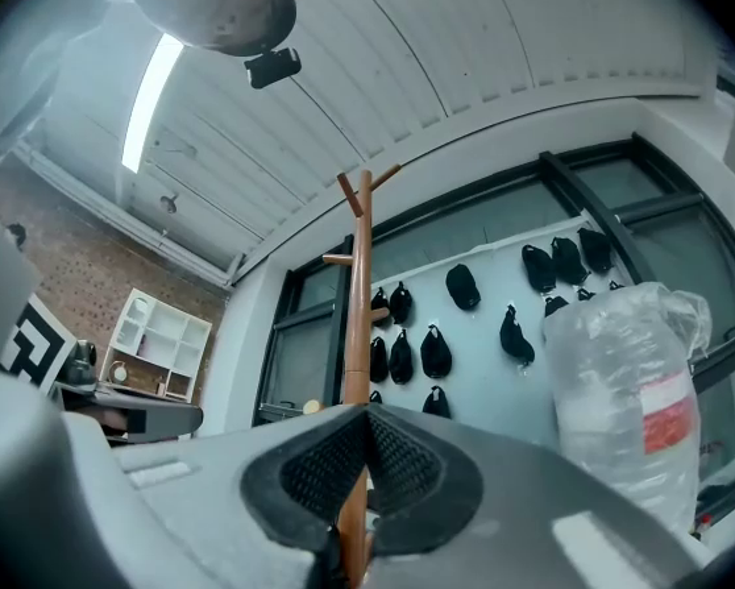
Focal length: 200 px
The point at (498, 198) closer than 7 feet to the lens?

yes

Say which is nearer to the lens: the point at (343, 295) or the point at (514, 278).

the point at (514, 278)

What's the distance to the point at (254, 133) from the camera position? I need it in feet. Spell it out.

four feet

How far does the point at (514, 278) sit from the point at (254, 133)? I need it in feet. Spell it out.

seven feet

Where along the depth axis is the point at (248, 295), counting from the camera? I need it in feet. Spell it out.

seven feet

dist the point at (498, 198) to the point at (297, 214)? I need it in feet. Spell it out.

six feet

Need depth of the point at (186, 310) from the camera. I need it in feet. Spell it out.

seven feet

